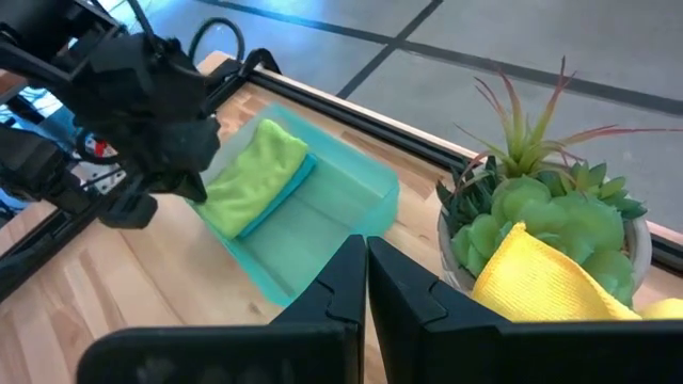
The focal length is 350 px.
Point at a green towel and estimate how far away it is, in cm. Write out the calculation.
Pixel: (248, 185)
Edge pixels: (213, 224), (288, 134)
Size in pixels = √((288 − 213)² + (224 − 134)²) = 117 px
Actual size ≈ 15.6 cm
Depth = focal length × actual size ÷ size in pixels = 350 × 15.6 ÷ 117 = 46.7 cm
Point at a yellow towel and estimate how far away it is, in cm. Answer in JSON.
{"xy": [535, 287], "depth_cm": 19.1}
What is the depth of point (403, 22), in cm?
215.3
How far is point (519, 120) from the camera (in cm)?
23.7
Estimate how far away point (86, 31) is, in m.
0.29
